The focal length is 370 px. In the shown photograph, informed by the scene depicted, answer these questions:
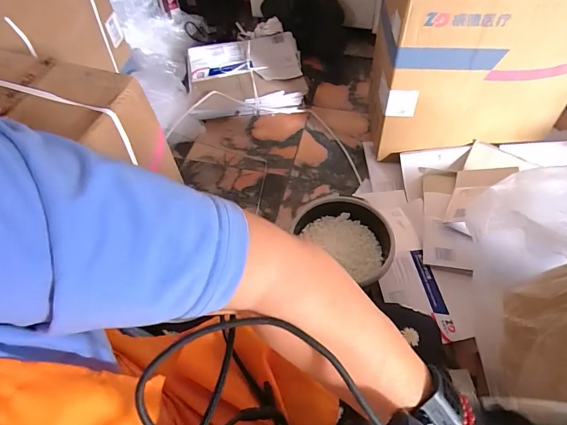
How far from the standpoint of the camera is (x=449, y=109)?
3.546 ft

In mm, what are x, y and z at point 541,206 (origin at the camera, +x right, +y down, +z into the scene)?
(455, -10, 617)

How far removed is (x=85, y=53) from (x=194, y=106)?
1.143 feet

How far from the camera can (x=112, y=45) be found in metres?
1.245

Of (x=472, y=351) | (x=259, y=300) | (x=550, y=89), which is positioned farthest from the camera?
(x=550, y=89)

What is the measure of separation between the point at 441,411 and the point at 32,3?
1230 millimetres

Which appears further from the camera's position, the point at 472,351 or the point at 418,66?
the point at 418,66

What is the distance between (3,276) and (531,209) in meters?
0.717

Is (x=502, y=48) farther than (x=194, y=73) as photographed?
No

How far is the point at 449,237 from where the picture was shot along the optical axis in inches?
39.64

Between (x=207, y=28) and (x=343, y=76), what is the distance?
2.101 feet

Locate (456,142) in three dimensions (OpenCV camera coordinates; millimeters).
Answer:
(564, -226, 1152)

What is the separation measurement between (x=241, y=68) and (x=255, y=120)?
0.219m

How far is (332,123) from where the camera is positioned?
1436mm

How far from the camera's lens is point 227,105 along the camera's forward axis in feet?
4.477

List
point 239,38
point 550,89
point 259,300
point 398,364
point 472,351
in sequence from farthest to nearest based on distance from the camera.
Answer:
point 239,38 > point 550,89 > point 472,351 > point 398,364 > point 259,300

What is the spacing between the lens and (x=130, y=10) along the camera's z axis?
1.411 meters

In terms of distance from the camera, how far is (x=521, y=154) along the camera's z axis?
3.673 ft

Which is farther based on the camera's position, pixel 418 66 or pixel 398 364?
pixel 418 66

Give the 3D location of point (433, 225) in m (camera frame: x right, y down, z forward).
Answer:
(0.443, 0.039, 1.055)

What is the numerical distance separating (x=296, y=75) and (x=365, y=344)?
4.385ft

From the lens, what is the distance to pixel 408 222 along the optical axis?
1.062m

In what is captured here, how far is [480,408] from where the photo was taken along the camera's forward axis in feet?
1.031
